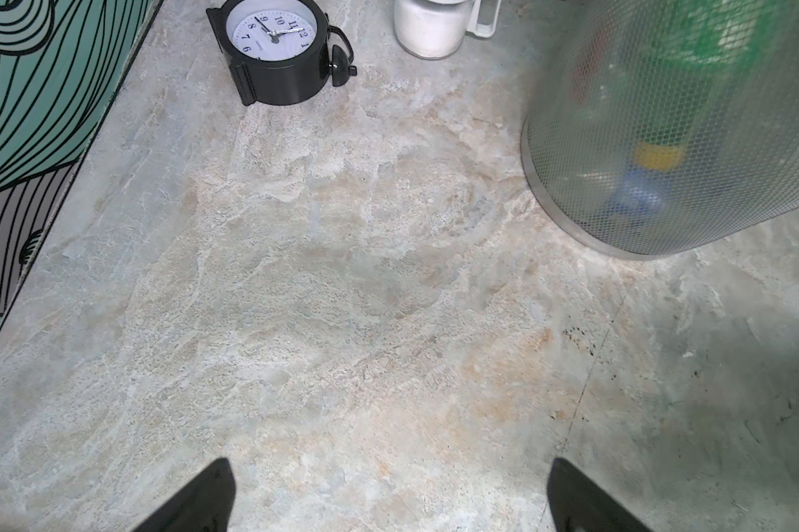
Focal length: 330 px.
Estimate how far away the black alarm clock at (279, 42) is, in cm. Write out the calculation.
Actual size: about 10.6 cm
Endpoints: (227, 64), (328, 23)
Size in pixels = sqrt((328 - 227)^2 + (64 - 23)^2) = 109 px
Depth = focal length * actual size / size in pixels = 330 * 10.6 / 109 = 32.1 cm
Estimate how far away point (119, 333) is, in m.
0.260
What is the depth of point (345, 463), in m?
0.249
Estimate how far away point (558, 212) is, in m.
0.308
